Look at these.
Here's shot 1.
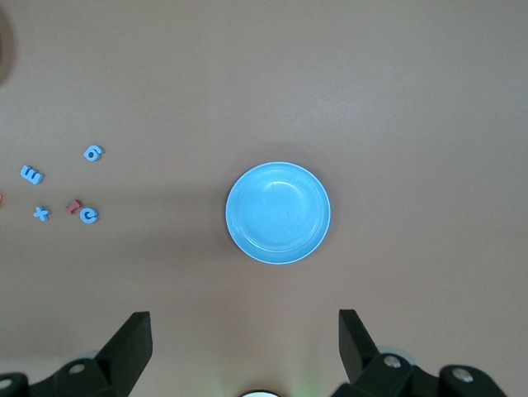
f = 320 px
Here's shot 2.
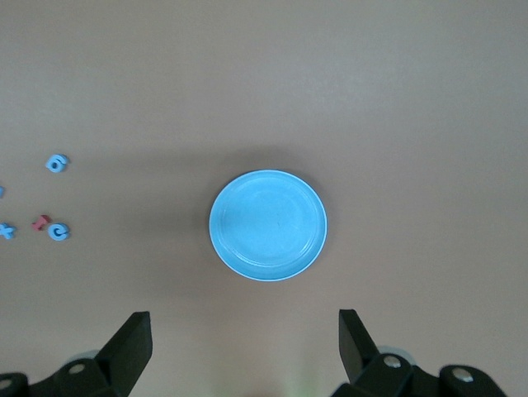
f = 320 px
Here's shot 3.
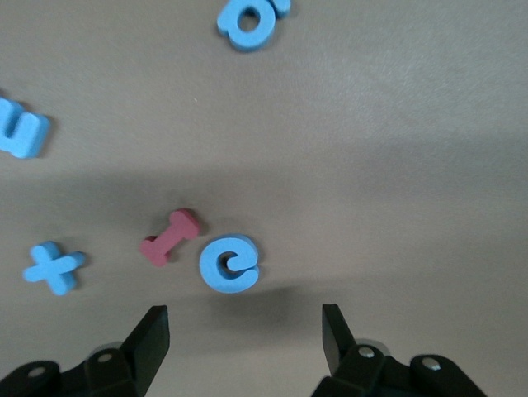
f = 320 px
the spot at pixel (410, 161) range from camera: 7 inches
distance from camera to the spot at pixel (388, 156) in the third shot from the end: 24 inches
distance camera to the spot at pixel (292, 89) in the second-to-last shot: 20 inches
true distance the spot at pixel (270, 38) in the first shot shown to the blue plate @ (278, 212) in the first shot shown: 13 inches
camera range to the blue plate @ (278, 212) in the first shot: 25 inches
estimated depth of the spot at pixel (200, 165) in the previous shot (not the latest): 21 inches
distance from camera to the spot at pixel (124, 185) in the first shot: 25 inches
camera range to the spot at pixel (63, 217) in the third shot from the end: 25 inches
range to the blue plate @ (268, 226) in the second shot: 22 inches
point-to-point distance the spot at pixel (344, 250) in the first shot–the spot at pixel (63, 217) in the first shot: 23 inches
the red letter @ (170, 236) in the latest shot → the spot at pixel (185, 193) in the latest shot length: 1 inch
